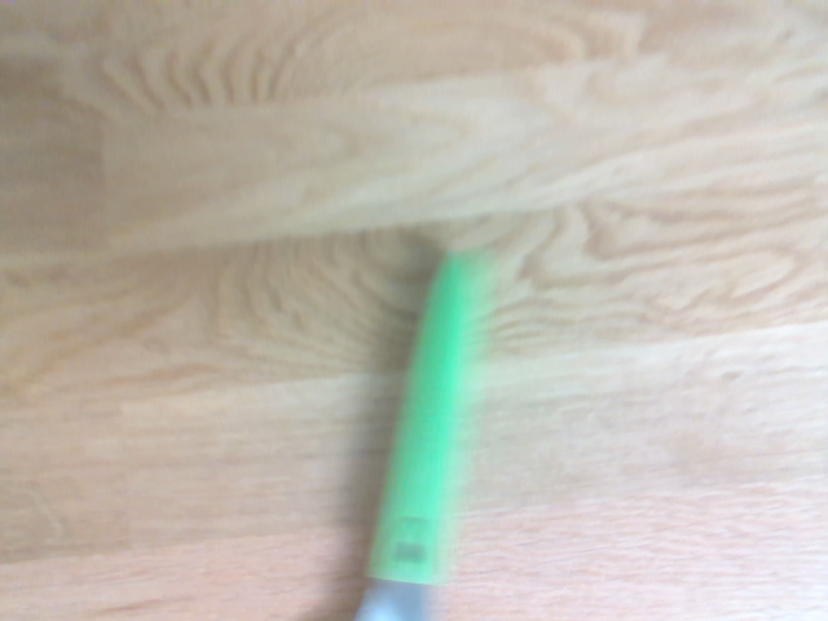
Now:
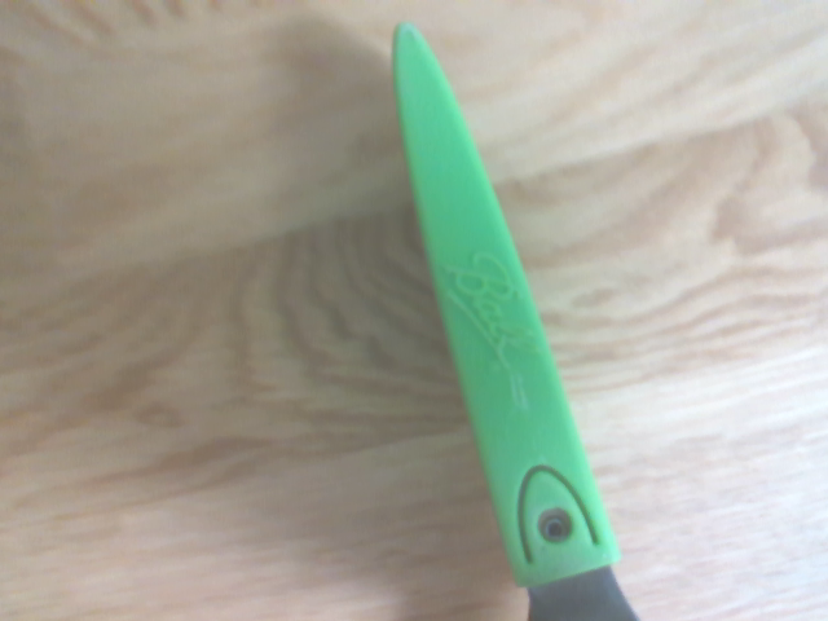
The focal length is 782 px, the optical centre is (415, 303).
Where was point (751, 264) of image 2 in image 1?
[540, 297]
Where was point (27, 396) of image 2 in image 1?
[77, 322]
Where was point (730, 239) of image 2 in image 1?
[529, 279]
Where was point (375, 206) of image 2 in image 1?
[310, 231]
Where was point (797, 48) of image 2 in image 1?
[587, 166]
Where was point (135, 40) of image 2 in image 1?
[177, 114]
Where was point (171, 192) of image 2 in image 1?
[185, 207]
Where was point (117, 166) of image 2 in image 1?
[154, 188]
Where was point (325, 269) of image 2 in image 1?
[273, 266]
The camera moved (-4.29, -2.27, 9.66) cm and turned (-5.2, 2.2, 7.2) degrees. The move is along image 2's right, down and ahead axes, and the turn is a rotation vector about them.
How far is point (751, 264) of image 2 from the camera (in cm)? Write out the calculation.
In image 1: (540, 297)
Lens distortion: small
Without the rotation = (540, 297) rotated by (5.2, -2.2, -7.2) degrees = (504, 212)
Parallax in x = 504 - 751 = -247 px
Pixels from centre = 504 - 415 = 89 px
Depth = (focal length * move right - pixels from centre * move ahead) / parallax = (782 * (-4.29) - 89 * 9.66) / (-247) = (-3354.78 - 859.74) / (-247) = -4214.52 / (-247) = 17.1 cm
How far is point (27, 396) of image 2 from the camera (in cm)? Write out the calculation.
In image 1: (77, 322)
Lens distortion: small
Without the rotation = (77, 322) rotated by (5.2, -2.2, -7.2) degrees = (42, 296)
Parallax in y = 296 - 396 = -100 px
Pixels from centre = 296 - 303 = -7 px
Depth = (focal length * move down - pixels from centre * move ahead) / parallax = (782 * (-2.27) - (-7) * 9.66) / (-100) = (-1775.14 - (-67.62)) / (-100) = -1707.52 / (-100) = 17.1 cm
